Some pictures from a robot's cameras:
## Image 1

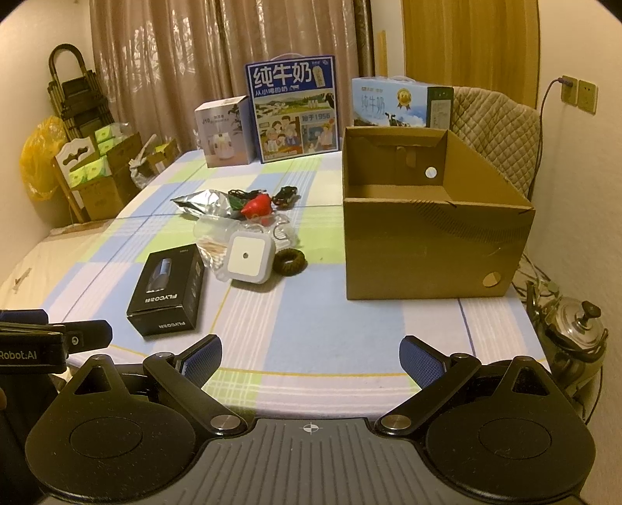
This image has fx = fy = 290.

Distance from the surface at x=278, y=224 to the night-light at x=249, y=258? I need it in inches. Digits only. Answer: 4.4
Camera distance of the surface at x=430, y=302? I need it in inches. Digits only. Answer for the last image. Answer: 12.8
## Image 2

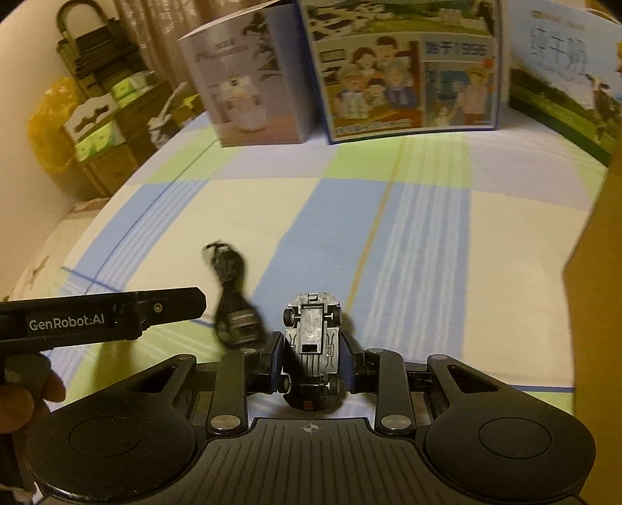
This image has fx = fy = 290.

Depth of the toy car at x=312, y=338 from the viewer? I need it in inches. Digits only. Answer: 5.3
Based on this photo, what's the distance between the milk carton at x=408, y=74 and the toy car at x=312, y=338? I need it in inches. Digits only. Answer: 11.1
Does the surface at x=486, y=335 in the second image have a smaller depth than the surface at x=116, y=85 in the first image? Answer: yes
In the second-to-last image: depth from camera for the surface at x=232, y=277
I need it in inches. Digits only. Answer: 14.6
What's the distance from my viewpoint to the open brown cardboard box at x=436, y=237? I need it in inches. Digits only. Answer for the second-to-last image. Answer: 10.8
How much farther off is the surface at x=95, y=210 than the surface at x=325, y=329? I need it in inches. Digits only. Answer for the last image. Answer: 35.5
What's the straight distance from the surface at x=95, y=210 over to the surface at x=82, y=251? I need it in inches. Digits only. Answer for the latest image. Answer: 39.6
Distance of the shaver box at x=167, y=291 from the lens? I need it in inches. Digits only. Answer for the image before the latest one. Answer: 12.4
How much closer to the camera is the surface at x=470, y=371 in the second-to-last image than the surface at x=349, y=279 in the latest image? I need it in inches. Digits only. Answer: 4.8
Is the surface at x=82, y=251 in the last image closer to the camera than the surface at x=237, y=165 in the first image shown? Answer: yes
